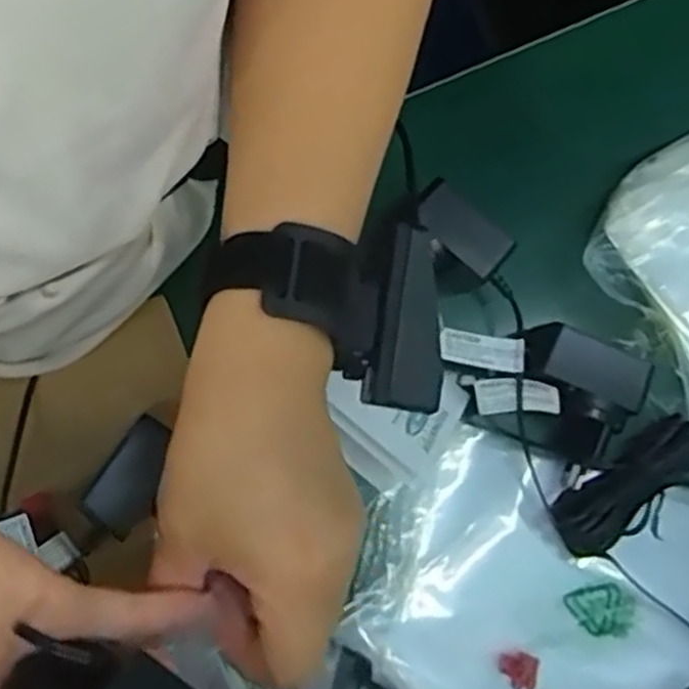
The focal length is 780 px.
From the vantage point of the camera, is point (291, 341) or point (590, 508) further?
point (590, 508)

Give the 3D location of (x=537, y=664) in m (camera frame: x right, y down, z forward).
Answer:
(0.096, 0.162, 0.440)

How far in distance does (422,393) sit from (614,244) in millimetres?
226

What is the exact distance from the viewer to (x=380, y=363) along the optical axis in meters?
0.298

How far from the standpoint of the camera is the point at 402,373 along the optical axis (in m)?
0.298

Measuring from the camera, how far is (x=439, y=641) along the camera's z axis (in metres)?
0.439

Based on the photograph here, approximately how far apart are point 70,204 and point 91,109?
4.9 cm

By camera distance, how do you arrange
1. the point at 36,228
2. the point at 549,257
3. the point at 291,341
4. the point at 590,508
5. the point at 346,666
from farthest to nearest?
the point at 549,257, the point at 590,508, the point at 346,666, the point at 291,341, the point at 36,228

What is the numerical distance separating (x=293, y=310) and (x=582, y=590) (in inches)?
10.88

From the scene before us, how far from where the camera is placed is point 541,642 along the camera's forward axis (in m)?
0.449

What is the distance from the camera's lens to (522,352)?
0.444m

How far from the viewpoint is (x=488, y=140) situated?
1.681 ft

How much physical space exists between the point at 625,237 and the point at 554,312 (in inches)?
2.30

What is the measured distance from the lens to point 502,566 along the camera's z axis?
1.482ft

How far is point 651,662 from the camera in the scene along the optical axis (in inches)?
17.85

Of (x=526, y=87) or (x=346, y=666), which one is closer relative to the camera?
(x=346, y=666)

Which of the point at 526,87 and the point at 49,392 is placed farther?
the point at 526,87

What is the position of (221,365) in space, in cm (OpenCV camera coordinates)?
(-4.2, 0.7, 26.4)

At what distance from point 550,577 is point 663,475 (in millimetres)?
82

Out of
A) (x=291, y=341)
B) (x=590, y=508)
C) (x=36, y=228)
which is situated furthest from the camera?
(x=590, y=508)

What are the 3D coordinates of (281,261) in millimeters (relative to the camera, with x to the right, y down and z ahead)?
(-23, -29, 268)

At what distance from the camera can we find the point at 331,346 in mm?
285

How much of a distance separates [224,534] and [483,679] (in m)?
0.245
